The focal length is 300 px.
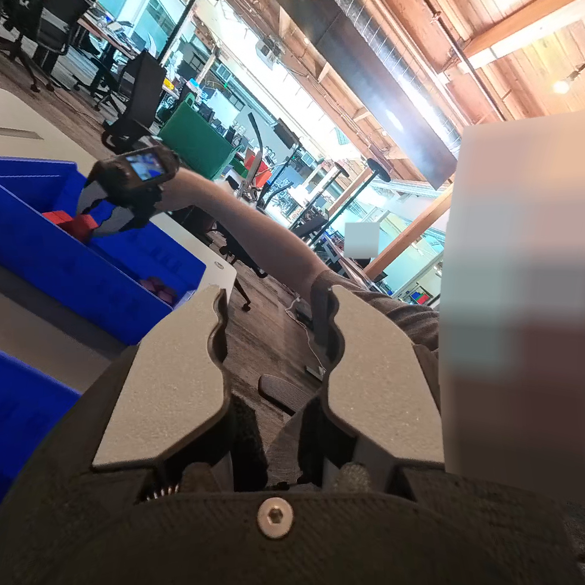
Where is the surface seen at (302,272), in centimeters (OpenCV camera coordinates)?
(1.5, -3.4, 55.5)

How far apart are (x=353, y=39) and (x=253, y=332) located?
3.67 metres

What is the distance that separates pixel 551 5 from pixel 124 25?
576.8 cm

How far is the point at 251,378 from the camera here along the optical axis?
1916 mm

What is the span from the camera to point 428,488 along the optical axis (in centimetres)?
5.6

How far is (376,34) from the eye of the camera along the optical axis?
10.824 feet

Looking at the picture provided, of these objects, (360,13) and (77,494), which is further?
(360,13)

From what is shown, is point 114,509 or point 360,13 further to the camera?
point 360,13

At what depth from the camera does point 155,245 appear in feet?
1.86

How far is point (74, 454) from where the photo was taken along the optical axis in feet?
0.19

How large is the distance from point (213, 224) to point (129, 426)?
7.983 ft

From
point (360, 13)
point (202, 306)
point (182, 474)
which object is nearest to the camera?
point (182, 474)

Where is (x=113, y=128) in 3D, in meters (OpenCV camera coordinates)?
(-1.241, -1.123, 2.089)

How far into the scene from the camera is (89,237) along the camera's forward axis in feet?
1.56

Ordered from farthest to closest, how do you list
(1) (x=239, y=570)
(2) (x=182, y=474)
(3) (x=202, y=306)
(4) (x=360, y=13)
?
(4) (x=360, y=13) → (3) (x=202, y=306) → (2) (x=182, y=474) → (1) (x=239, y=570)

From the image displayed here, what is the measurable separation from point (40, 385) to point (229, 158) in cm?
206.1

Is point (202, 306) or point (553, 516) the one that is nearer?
point (553, 516)

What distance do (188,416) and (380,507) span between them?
0.144ft

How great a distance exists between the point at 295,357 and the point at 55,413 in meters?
2.50

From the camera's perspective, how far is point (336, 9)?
3.63 meters

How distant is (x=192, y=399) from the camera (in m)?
0.07

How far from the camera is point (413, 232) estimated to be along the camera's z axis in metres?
4.53

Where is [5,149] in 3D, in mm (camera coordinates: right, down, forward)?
(-562, -277, 577)
